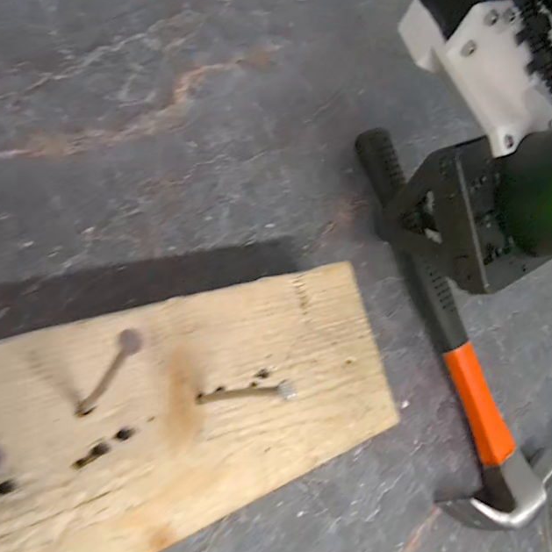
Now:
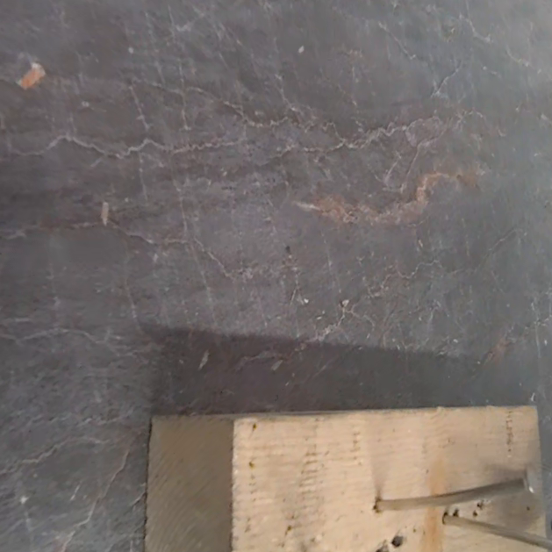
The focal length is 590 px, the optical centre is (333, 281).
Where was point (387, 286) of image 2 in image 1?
[149, 199]
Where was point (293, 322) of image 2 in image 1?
[16, 267]
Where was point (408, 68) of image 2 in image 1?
out of view
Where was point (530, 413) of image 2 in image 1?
[337, 270]
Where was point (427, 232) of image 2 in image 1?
[200, 129]
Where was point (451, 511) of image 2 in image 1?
[211, 389]
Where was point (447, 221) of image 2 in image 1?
[230, 111]
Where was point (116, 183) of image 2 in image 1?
out of view
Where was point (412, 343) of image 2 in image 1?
[202, 243]
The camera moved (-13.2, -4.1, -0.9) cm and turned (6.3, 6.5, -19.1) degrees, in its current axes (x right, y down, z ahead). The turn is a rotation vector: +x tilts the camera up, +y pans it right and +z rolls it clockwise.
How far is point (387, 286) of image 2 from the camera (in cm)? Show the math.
In image 1: (149, 199)
Lens distortion: small
With the camera's turn undone = (149, 199) rotated by (-6.3, -6.5, 19.1) degrees = (105, 193)
Disparity in x = 105 - 387 = -282 px
Pixels from centre = 105 - 333 = -228 px
Depth = (focal length × move right - pixels from centre × move ahead) / disparity = (590 × (-13.2) - (-228) × (-0.9)) / (-282) = (-7788 - 205.2) / (-282) = -7993.2 / (-282) = 28.3 cm
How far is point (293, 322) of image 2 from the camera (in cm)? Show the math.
In image 1: (16, 267)
Lens distortion: small
With the camera's turn undone = (16, 267) rotated by (-6.3, -6.5, 19.1) degrees = (-59, 211)
Disparity in x = -59 - 293 = -352 px
Pixels from centre = -59 - 333 = -392 px
Depth = (focal length × move right - pixels from centre × move ahead) / disparity = (590 × (-13.2) - (-392) × (-0.9)) / (-352) = (-7788 - 352.8) / (-352) = -8140.8 / (-352) = 23.1 cm
